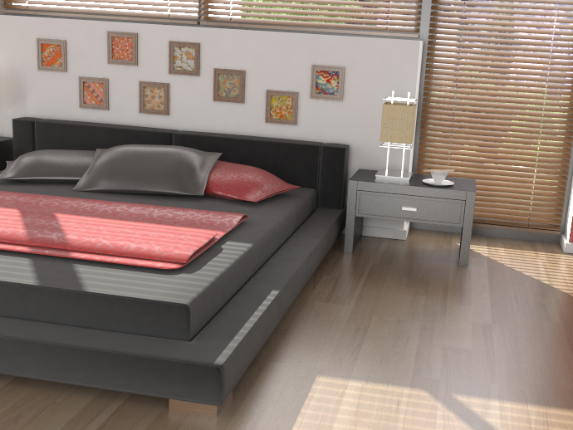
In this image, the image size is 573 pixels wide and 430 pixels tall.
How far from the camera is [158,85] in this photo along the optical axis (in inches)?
185

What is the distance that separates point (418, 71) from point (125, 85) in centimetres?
185

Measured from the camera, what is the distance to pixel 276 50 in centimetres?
448

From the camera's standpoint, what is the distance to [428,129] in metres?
4.63

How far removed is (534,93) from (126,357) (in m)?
3.20

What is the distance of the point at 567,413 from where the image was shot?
7.94ft

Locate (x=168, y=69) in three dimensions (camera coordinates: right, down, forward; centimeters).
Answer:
(-73, -91, 465)

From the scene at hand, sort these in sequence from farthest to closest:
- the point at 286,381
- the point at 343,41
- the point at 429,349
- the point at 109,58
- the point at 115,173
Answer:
1. the point at 109,58
2. the point at 343,41
3. the point at 115,173
4. the point at 429,349
5. the point at 286,381

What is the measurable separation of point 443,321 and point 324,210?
1358mm

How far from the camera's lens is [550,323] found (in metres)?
3.23

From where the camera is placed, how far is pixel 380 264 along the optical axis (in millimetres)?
4001

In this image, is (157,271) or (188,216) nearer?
(157,271)

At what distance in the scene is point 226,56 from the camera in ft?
15.0

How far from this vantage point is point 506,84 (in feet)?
14.6

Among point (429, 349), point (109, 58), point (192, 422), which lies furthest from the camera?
point (109, 58)

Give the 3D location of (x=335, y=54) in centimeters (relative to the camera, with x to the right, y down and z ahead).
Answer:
(30, -96, 440)

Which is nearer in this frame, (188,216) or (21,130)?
(188,216)

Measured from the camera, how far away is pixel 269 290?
2.94m

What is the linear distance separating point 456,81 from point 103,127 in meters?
2.21

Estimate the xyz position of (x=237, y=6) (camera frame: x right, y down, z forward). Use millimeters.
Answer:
(-317, -1352, 4816)

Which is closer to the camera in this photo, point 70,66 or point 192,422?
point 192,422

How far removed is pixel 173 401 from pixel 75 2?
11.5 feet

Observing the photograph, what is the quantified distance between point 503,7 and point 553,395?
2637 mm
